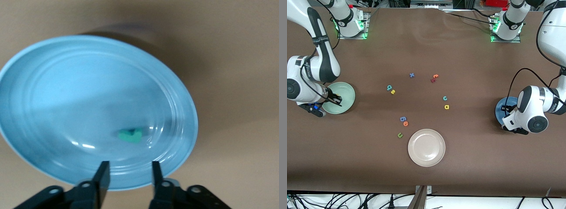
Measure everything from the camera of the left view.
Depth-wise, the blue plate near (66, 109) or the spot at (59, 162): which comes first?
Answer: The blue plate near (66, 109)
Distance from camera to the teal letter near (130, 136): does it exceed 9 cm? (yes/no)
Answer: Yes
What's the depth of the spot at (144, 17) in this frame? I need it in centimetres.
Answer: 13.1 cm
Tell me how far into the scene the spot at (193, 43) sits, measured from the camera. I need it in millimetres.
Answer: 142 mm
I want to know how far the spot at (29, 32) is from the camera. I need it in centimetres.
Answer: 13.5 cm
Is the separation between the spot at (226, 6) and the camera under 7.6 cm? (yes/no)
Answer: No
